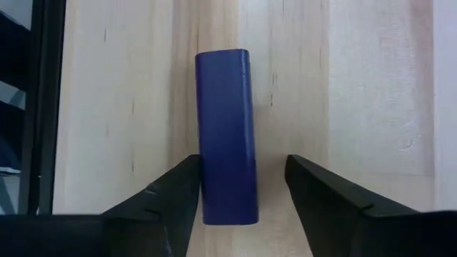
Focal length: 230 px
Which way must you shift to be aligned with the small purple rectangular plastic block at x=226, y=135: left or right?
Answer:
left
